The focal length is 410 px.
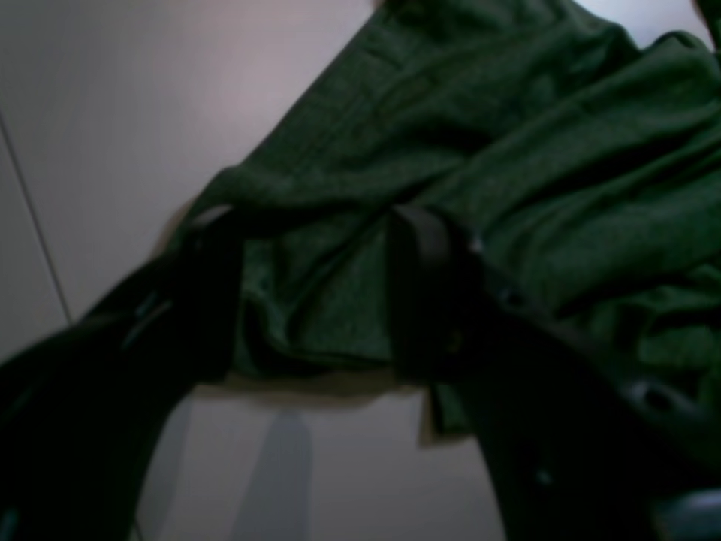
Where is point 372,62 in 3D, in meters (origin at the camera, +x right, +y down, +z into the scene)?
(0.006, -0.106, 0.211)

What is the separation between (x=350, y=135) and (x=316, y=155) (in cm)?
2.1

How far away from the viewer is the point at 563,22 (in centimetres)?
24.6

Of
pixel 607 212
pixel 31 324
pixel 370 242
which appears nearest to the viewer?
pixel 31 324

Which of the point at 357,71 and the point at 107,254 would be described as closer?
the point at 107,254

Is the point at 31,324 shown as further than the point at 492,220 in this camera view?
No

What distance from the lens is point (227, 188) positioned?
0.538 feet

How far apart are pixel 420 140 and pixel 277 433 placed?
15.5cm

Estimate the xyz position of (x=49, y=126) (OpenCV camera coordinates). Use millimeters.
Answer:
(-121, -56, 148)

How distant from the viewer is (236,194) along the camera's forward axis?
16.5 cm

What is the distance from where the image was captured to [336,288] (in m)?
0.173

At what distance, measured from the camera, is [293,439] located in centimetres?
16.0

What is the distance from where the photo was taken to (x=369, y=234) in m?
0.187

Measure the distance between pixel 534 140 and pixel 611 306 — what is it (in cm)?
10.5

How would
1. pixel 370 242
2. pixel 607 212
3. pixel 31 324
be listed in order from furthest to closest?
pixel 607 212
pixel 370 242
pixel 31 324

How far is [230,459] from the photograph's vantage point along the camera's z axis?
0.488 feet

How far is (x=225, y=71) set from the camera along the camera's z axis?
0.182 m

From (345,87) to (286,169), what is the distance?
56 mm

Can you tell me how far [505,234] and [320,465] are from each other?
0.147 metres

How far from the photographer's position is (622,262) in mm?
251

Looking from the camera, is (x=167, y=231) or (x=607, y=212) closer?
(x=167, y=231)

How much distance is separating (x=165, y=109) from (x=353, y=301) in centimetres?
11.4

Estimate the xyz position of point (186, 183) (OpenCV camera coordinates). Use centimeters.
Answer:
(-7.2, -3.6, 16.4)
